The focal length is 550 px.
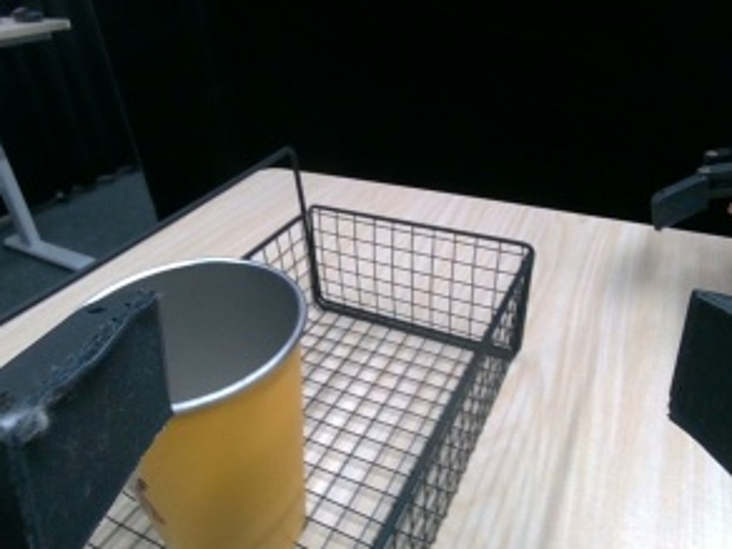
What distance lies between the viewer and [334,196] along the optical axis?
559 mm

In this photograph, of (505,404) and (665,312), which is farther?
(665,312)

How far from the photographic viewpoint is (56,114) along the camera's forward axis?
225.3 centimetres

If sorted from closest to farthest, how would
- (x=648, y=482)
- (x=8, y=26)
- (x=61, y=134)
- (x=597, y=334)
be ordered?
(x=648, y=482) → (x=597, y=334) → (x=8, y=26) → (x=61, y=134)

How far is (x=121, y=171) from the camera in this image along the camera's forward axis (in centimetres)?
258.5

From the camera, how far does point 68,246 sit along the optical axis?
198.7cm

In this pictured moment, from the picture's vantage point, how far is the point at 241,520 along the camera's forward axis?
0.633ft

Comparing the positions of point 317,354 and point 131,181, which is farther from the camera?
point 131,181

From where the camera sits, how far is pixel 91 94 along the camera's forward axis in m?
2.358

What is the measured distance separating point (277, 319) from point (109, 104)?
2610 mm

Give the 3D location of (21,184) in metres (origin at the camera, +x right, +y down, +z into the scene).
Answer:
(-1.400, -0.367, 2.210)

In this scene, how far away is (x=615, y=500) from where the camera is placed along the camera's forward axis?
24.8 cm

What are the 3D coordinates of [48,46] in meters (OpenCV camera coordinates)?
(-1.258, -0.905, 2.154)

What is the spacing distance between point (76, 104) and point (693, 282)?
99.80 inches

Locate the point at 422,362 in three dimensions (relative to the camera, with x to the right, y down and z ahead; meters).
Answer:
(0.035, 0.054, 0.334)

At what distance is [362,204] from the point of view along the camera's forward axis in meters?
0.538

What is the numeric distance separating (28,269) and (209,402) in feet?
6.667

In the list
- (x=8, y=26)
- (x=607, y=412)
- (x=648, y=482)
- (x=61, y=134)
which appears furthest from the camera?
(x=61, y=134)

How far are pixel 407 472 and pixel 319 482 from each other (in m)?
0.043

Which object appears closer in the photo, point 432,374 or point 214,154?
point 432,374

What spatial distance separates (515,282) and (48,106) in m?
2.485

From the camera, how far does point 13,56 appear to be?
6.753 feet

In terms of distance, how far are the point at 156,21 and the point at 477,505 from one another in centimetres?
141.7
